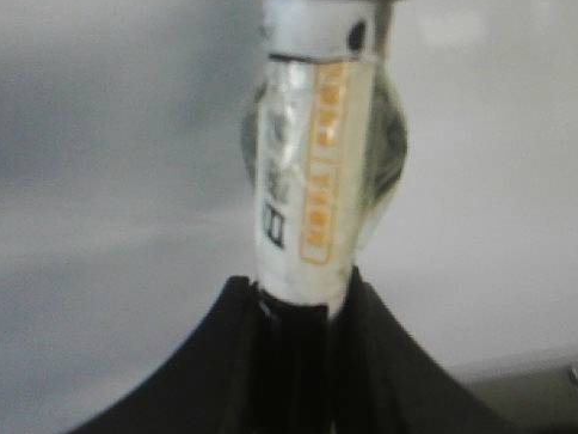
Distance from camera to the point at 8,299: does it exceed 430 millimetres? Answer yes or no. no
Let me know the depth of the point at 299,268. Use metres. around 0.100 metres
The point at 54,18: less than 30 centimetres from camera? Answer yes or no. yes
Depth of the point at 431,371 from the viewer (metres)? around 0.088 metres
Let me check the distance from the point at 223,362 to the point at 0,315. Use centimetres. around 13.6 centimetres
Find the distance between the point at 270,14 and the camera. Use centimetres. around 8.7 centimetres
